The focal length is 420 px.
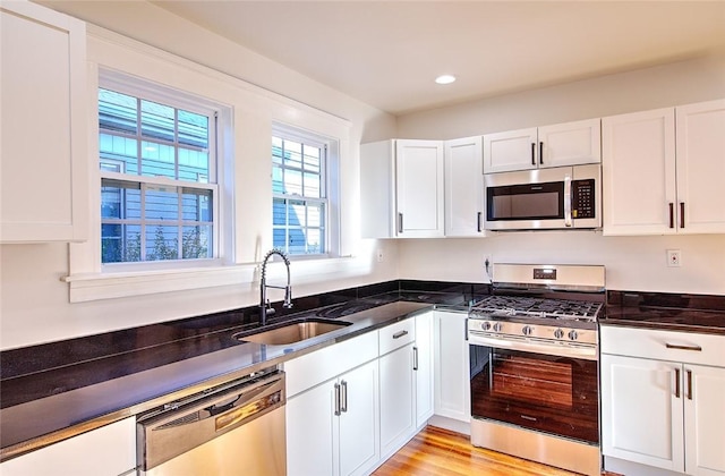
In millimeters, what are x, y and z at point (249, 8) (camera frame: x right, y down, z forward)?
(-521, -1061, 1920)

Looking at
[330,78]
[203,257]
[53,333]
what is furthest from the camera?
[330,78]

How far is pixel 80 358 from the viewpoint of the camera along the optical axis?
5.32 ft

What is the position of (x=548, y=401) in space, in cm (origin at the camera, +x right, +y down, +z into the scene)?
(112, 99, 250)

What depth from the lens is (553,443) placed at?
248cm

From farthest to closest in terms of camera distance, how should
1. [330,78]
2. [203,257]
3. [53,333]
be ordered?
[330,78] > [203,257] > [53,333]

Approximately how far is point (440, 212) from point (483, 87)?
3.13ft

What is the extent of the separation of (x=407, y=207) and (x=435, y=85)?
0.90 m

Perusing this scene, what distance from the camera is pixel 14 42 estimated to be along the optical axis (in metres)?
1.23

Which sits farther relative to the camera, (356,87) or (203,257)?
(356,87)

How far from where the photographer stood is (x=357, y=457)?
7.24ft

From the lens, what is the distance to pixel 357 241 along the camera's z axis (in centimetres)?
322

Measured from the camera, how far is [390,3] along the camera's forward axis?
190 cm

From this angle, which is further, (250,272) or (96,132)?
(250,272)

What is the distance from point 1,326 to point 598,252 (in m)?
3.22

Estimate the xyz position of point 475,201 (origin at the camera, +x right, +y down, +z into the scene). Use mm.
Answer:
(825, -270, 3039)

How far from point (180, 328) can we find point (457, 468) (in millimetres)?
1797

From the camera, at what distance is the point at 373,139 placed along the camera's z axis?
340 centimetres

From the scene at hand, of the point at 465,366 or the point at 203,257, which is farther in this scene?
the point at 465,366

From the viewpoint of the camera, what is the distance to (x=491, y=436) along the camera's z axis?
8.85ft

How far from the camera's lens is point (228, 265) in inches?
87.8

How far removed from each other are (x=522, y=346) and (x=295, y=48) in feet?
7.31

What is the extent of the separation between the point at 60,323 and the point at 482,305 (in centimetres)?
238
